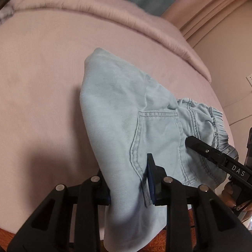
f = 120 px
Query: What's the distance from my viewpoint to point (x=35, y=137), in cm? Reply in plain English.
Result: Its depth is about 11.7 centimetres.
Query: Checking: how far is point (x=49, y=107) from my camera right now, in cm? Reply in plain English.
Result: Maybe 14.2 centimetres.
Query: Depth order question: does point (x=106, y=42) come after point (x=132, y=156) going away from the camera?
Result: Yes
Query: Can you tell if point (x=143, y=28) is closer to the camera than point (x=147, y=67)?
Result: No
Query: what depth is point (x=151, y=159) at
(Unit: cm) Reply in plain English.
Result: 10.4 centimetres, roughly.
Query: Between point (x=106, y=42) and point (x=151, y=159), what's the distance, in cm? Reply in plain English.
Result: Around 34.6 centimetres.
